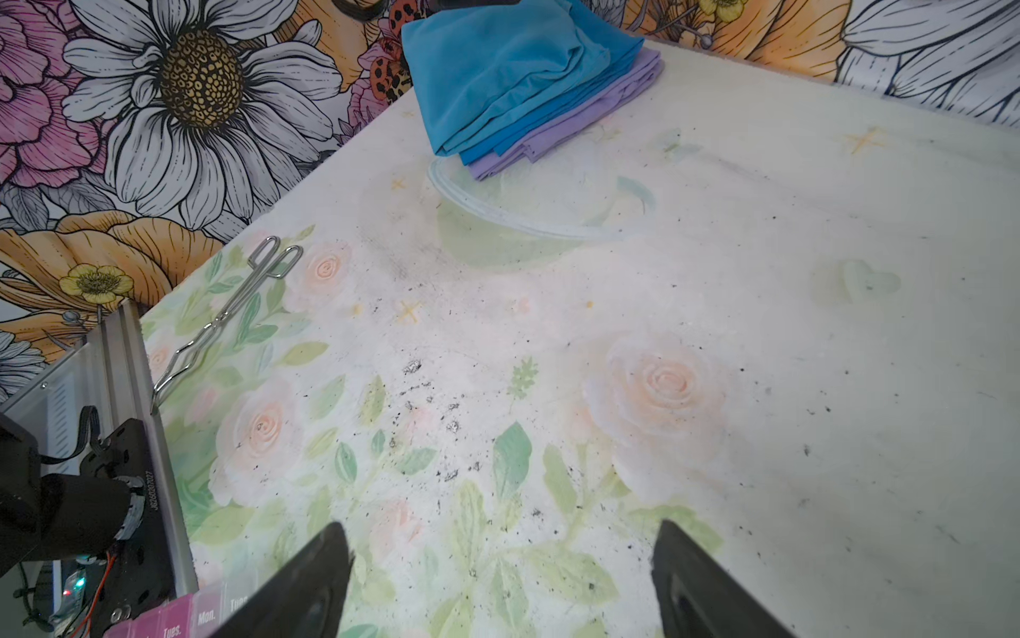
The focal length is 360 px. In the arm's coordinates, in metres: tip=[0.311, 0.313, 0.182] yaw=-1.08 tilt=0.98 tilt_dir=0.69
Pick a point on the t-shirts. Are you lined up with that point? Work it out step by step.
T-shirts: at (525, 83)
Spot straight below the gripper: (567, 539)
Offset right in the picture ~ -0.001 m
Offset up in the picture ~ 0.391 m
Picture right, in the arm's axes = (cos(yaw), sin(yaw)) = (cos(-1.08), sin(-1.08)) = (0.471, -0.882)
Picture up, in the arm's axes = (-sin(yaw), cos(yaw)) = (0.882, 0.471)
Move = offset right * picture right + offset up * picture up = -0.001 * (0.471, -0.882) + 0.391 * (0.882, 0.471) = (0.344, 0.185) m
Goal = tip + move = (0.311, 0.313) + (0.344, 0.185) = (0.655, 0.498) m
Distance to move = sqrt(0.344**2 + 0.185**2) = 0.391 m
Lined up (within 0.02 m)? 0.391 >= 0.02, so no
